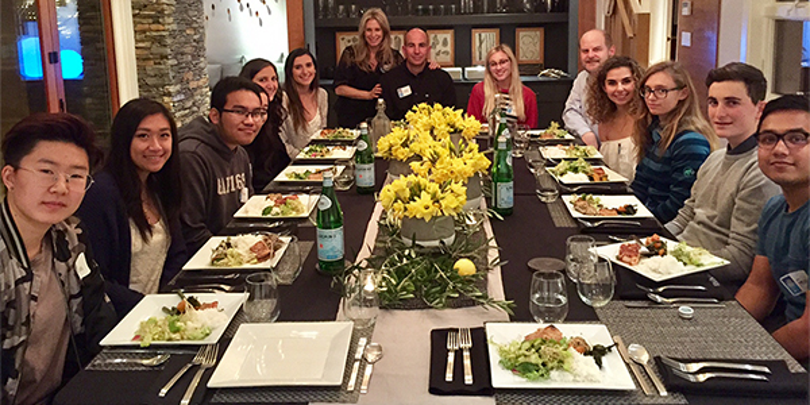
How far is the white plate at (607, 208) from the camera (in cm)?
243.5
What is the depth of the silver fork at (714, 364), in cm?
125.6
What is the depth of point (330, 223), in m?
1.828
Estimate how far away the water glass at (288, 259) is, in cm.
188.5
